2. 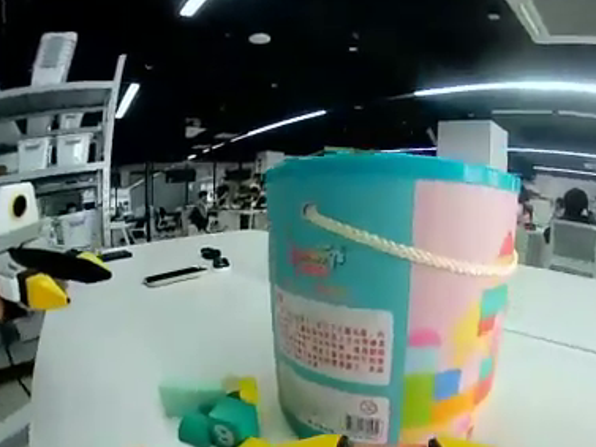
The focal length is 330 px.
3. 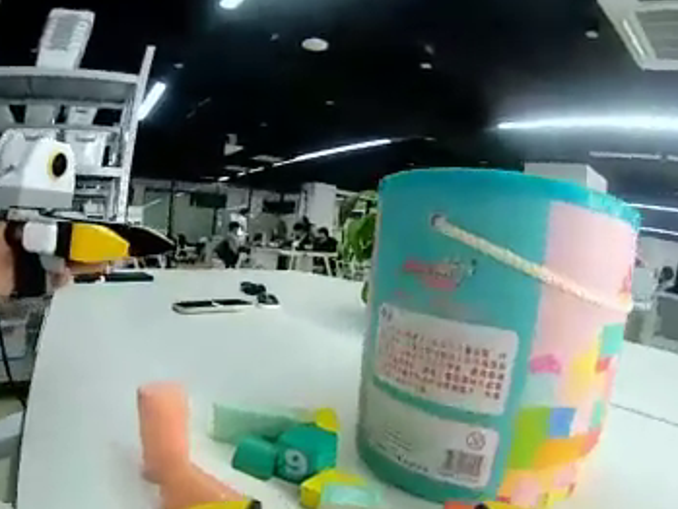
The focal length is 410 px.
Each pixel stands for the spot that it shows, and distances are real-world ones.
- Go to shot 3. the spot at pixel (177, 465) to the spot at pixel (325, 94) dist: 16 ft
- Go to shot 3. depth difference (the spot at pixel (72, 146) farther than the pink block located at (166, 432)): 6 ft
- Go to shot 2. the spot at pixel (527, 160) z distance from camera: 17 ft
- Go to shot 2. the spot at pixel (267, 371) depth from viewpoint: 1 ft
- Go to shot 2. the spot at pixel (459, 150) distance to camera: 18 ft
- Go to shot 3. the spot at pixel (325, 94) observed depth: 15 ft
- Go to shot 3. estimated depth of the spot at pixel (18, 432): 1 ft
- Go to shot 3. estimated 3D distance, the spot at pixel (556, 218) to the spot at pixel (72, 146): 8 ft
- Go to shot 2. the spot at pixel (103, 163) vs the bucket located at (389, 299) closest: the bucket located at (389, 299)
